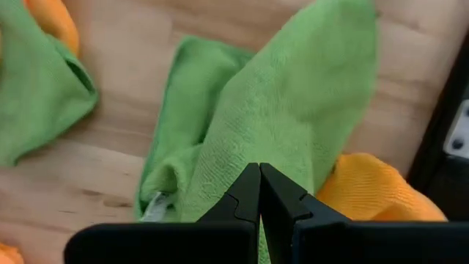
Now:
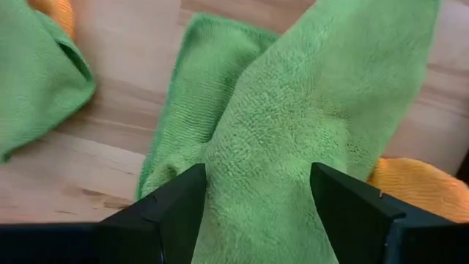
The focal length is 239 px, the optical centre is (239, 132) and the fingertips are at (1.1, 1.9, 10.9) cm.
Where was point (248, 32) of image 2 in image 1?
[229, 51]
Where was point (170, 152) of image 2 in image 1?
[167, 154]
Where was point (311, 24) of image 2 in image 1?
[278, 46]
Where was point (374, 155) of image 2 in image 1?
[335, 151]
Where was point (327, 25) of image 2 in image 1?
[290, 47]
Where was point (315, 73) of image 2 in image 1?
[283, 83]
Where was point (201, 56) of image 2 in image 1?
[190, 71]
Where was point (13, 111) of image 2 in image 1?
[25, 120]
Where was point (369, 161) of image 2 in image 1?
[331, 157]
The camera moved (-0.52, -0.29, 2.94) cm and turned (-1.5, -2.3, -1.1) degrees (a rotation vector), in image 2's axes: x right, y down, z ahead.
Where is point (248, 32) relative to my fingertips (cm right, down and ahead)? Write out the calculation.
Match in image 1: (229, 51)
Lens distortion: small
Corrected for the turn = (229, 51) rotated by (1.5, 2.3, 1.1) degrees = (240, 44)
Shift in y = 44 - 32 = 12 px
Pixels from centre = 44 - 132 = -88 px
Depth = (focal length * move down - pixels from centre * move ahead) / shift = (239 * (-0.29) - (-88) * 2.94) / 12 = (-69.31 - (-258.72)) / 12 = 189.41 / 12 = 15.8 cm
Right of the camera = (x - centre x) * depth / focal length = (248 - 239) * 15.8 / 239 = 0.6 cm
Down from the camera = (y - centre y) * depth / focal length = (32 - 132) * 15.8 / 239 = -6.6 cm
From the fingertips = (right, down, depth) - fingertips = (0.6, -6.6, 15.8) - (1.1, 1.9, 10.9) = (-0.5, -8.5, 4.9) cm
Between the fingers? no
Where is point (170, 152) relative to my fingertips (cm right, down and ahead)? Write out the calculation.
Match in image 1: (167, 154)
Lens distortion: small
Corrected for the turn = (167, 154) rotated by (1.5, 2.3, 1.1) degrees = (177, 146)
Shift in x = 177 - 170 = 7 px, too small to triangulate
Depth ≈ 14.6 cm
Right of the camera = (x - centre x) * depth / focal length = (170 - 239) * 14.6 / 239 = -4.2 cm
Down from the camera = (y - centre y) * depth / focal length = (152 - 132) * 14.6 / 239 = 1.2 cm
From the fingertips = (right, down, depth) - fingertips = (-4.2, 1.2, 14.6) - (1.1, 1.9, 10.9) = (-5.3, -0.7, 3.7) cm
Between the fingers? no
